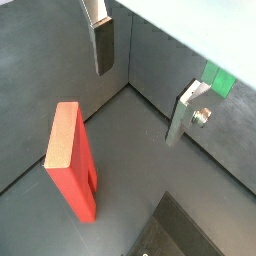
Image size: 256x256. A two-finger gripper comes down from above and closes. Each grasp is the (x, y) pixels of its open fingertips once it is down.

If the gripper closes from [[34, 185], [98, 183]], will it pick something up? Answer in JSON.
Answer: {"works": true}

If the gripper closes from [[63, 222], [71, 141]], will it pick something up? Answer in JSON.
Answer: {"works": false, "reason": "finger_hits_object"}

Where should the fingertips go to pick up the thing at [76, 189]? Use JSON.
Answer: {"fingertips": [[38, 157], [101, 151]]}

